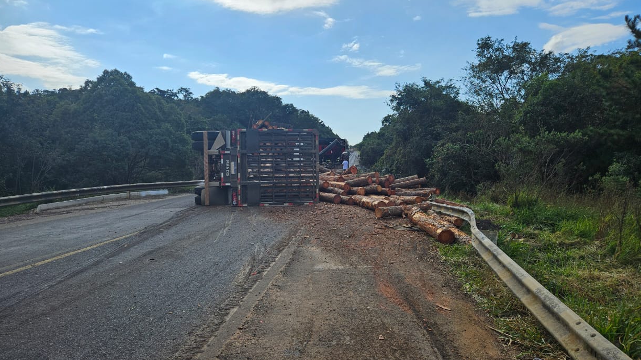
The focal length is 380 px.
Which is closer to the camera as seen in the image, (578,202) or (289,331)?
(289,331)

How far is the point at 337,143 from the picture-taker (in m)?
30.2

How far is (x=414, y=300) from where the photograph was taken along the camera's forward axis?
479cm

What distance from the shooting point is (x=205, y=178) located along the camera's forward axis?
1406 centimetres

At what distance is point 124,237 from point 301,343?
6018mm

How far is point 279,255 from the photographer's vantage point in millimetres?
6926

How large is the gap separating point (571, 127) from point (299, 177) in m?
11.8

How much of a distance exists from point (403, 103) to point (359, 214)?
47.6ft

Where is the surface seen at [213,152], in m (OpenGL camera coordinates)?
(-3.85, 0.98, -13.72)

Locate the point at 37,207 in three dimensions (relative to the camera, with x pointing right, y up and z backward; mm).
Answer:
(-9914, -954, -13340)

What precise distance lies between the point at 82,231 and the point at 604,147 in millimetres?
17716

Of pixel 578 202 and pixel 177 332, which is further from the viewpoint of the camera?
pixel 578 202

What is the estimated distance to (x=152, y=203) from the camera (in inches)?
597

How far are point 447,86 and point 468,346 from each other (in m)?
22.9

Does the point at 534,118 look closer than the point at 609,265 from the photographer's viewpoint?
No

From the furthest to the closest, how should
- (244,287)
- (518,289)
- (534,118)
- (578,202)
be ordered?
(534,118)
(578,202)
(244,287)
(518,289)

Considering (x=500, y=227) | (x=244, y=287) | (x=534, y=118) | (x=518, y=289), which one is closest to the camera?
(x=518, y=289)

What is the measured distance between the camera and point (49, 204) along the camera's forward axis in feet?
45.2

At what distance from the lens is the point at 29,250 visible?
7014mm

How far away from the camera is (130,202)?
1582 cm

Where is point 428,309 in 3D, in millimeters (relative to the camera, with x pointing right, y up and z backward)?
(1271, -1518, -4546)

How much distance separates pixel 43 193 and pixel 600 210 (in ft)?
53.3

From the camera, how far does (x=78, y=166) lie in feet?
76.3
